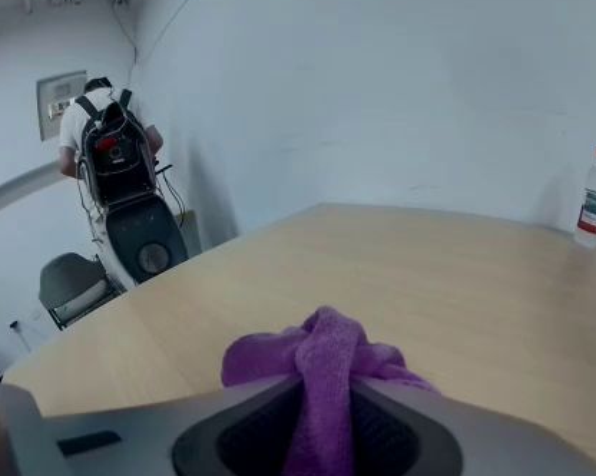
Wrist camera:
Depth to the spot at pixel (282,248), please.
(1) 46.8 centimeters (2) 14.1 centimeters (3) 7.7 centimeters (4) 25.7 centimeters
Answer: (1) 46.8 centimeters
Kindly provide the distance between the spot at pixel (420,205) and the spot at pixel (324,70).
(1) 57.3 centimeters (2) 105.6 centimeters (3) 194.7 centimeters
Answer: (1) 57.3 centimeters
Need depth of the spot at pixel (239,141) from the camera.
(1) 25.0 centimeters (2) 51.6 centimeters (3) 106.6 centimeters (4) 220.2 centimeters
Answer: (3) 106.6 centimeters
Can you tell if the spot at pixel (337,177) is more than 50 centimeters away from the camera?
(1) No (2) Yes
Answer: (2) Yes
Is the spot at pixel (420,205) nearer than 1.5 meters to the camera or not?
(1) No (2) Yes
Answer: (2) Yes
